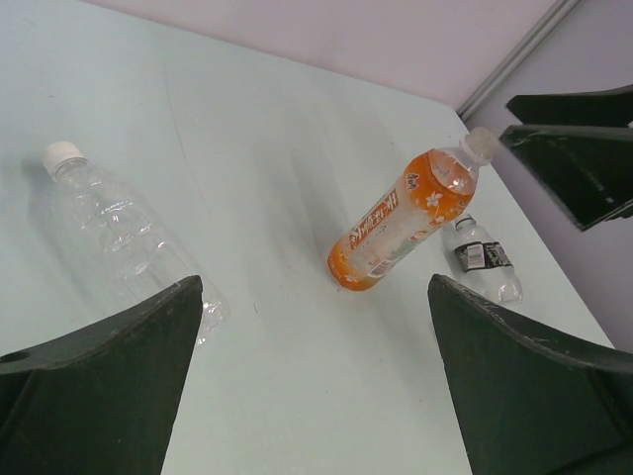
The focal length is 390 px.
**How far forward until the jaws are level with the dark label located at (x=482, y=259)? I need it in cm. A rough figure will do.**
23 centimeters

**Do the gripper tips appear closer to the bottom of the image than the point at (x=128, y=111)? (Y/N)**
Y

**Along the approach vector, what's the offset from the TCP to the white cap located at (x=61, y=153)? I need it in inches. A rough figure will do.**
7 inches

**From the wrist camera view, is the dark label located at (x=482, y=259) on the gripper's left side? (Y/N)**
N

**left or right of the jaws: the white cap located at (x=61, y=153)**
left

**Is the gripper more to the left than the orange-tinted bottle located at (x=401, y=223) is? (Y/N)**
Y

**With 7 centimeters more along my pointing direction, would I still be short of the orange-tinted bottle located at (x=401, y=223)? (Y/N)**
Y

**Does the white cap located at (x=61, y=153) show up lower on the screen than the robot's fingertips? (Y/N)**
N

